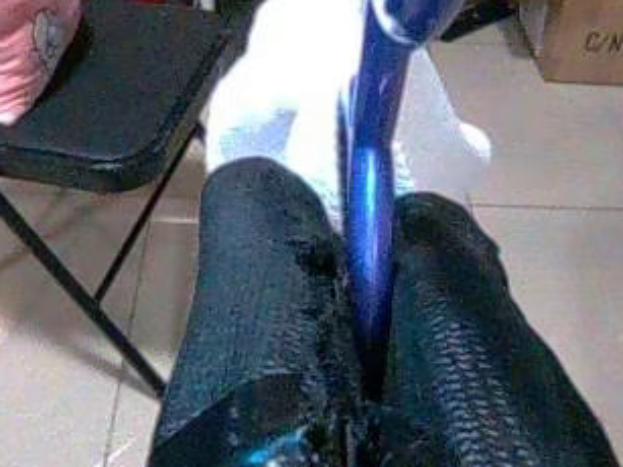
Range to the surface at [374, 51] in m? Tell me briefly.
Roughly 0.074 metres from the viewpoint.

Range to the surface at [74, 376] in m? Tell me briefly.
Roughly 1.070 metres from the viewpoint.

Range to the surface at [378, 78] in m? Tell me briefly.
Roughly 0.076 metres from the viewpoint.

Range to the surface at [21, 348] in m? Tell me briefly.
Roughly 1.095 metres from the viewpoint.

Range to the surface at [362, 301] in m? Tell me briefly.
Roughly 0.076 metres from the viewpoint.

